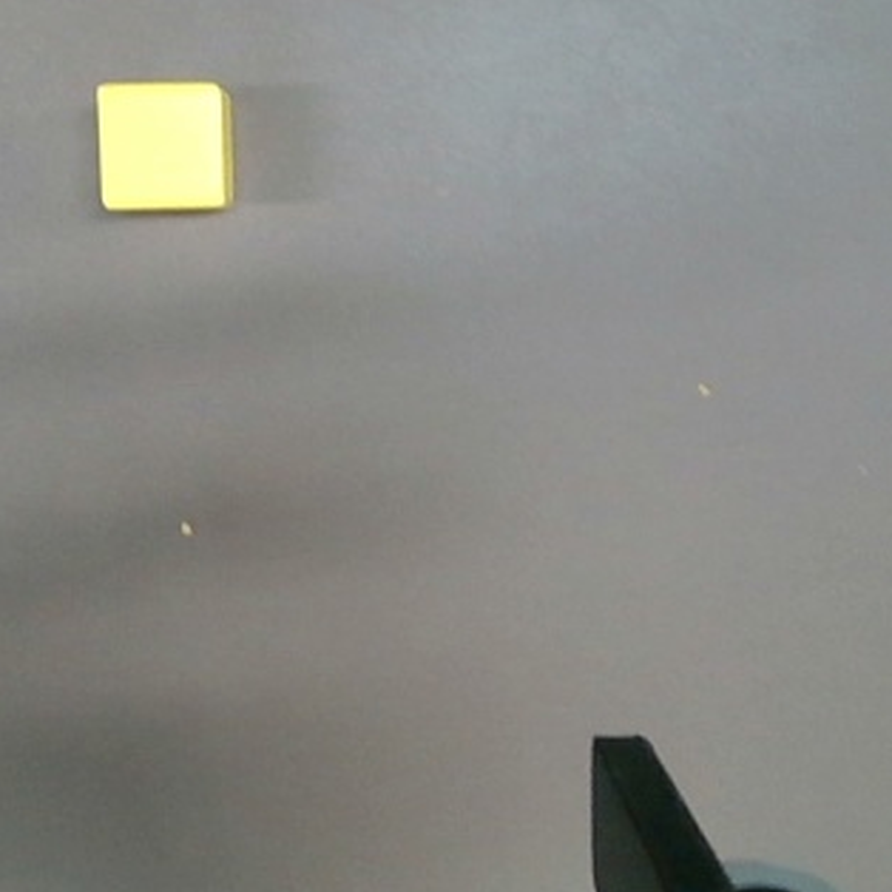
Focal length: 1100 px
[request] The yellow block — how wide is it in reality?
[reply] 5.3 cm
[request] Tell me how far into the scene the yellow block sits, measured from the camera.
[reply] 43.9 cm
